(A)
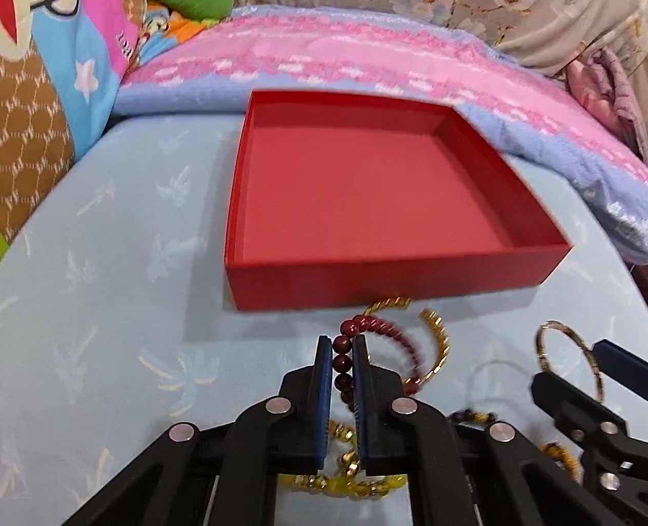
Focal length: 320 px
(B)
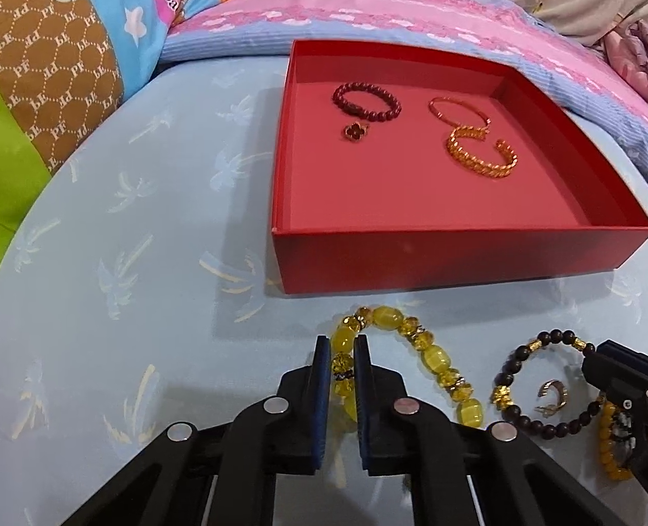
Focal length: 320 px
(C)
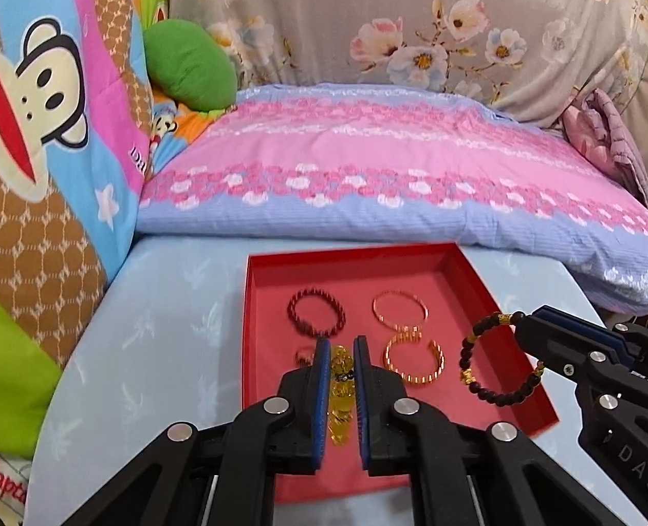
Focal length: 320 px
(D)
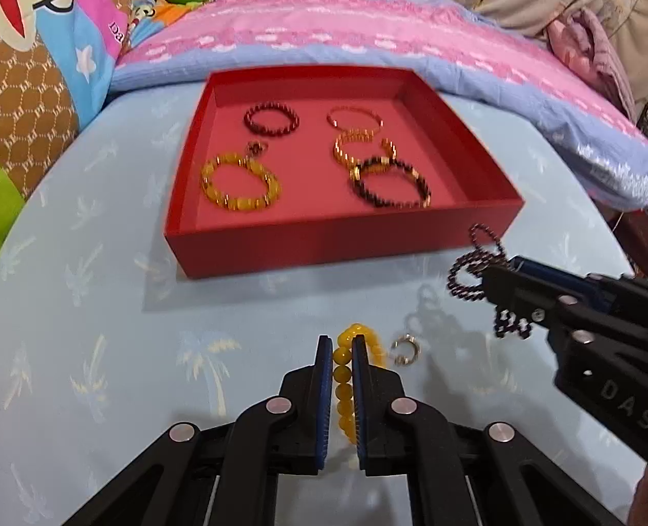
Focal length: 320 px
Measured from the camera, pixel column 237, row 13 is 52.3 centimeters away.
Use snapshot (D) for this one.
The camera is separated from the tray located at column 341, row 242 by 19.3 centimeters.
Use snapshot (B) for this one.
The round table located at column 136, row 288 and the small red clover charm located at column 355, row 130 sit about 18.2 centimeters from each other.
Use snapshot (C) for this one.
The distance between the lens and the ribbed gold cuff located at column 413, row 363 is 28.4 centimeters.
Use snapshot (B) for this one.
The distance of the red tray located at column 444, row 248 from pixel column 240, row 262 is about 10.2 centimeters.
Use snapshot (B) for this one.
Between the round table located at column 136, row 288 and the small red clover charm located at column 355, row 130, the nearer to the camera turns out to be the round table.
